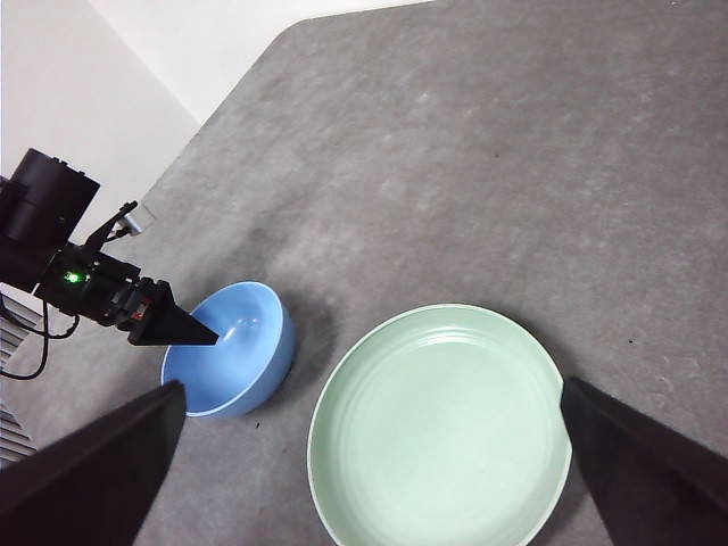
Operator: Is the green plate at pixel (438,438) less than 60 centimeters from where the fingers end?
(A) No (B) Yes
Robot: (B)
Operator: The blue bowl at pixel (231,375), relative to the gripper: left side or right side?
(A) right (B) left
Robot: (B)
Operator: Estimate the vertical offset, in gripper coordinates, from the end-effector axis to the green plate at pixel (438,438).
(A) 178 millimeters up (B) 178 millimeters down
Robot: (B)
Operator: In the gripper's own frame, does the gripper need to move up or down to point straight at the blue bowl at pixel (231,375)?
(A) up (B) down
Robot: (B)
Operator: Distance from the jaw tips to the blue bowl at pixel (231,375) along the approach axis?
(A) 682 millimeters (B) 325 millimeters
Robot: (B)
